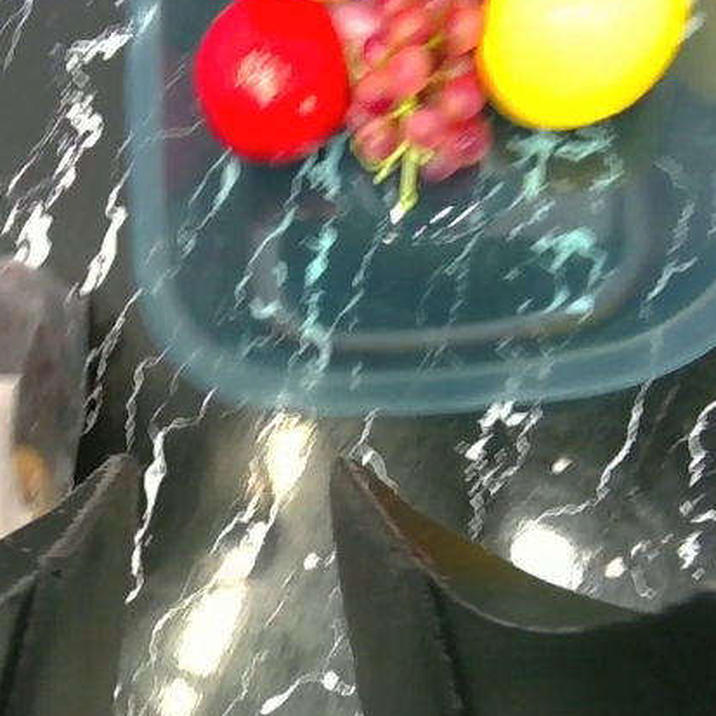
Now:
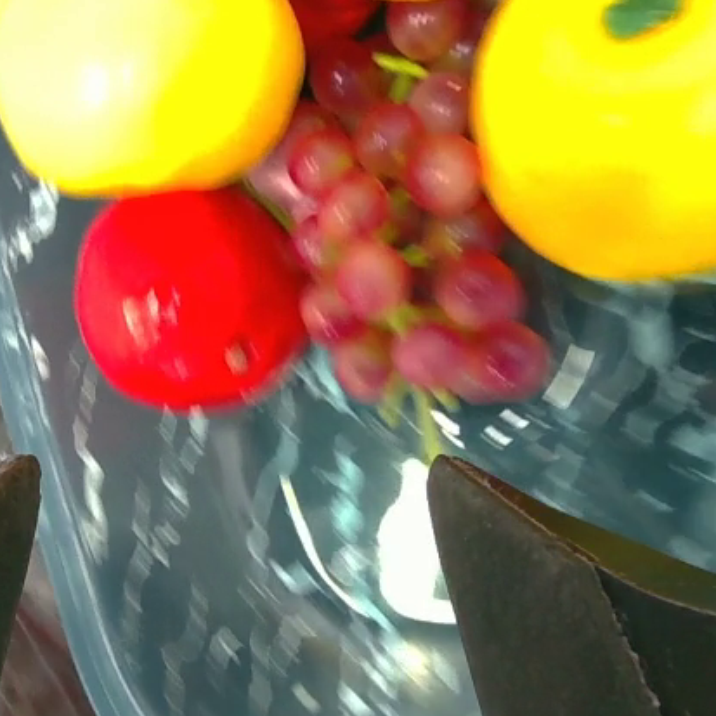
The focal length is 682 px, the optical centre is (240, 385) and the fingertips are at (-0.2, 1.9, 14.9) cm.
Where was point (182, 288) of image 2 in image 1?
[289, 53]
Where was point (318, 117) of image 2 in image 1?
out of view
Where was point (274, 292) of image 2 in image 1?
[338, 78]
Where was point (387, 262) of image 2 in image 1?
[422, 62]
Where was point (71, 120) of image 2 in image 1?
out of view
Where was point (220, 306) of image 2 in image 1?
[307, 72]
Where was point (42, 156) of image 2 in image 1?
out of view
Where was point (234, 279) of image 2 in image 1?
[320, 60]
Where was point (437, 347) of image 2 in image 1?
[433, 124]
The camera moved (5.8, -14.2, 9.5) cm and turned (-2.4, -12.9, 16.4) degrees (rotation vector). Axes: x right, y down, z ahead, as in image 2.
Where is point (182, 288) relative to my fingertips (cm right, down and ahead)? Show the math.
Same point in image 1: (289, 53)
Lens distortion: small
With the camera's turn undone = (289, 53) rotated by (2.4, 12.9, -16.4) degrees = (342, -15)
Shift in y = -15 - 288 = -303 px
Pixels from centre = -15 - 385 = -400 px
Depth = (focal length * move down - pixels from centre * move ahead) / shift = (682 * (-14.2) - (-400) * 9.5) / (-303) = (-9684.4 - (-3800)) / (-303) = -5884.4 / (-303) = 19.4 cm
Right of the camera = (x - centre x) * depth / focal length = (182 - 240) * 19.4 / 682 = -1.6 cm
Down from the camera = (y - centre y) * depth / focal length = (288 - 385) * 19.4 / 682 = -2.8 cm
Offset = (right, down, depth) - fingertips = (-1.6, -2.8, 19.4) - (-0.2, 1.9, 14.9) = (-1.4, -4.7, 4.5) cm
Between the fingers? no
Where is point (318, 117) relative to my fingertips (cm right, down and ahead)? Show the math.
Same point in image 1: out of view, so can't triangulate
Depth ~ 17.4 cm
Right of the camera = (x - centre x) * depth / focal length = (318 - 240) * 17.4 / 682 = 2.0 cm
Down from the camera = (y - centre y) * depth / focal length = (117 - 385) * 17.4 / 682 = -6.8 cm
Offset = (right, down, depth) - fingertips = (2.0, -6.8, 17.4) - (-0.2, 1.9, 14.9) = (2.2, -8.7, 2.5) cm
Between the fingers? no
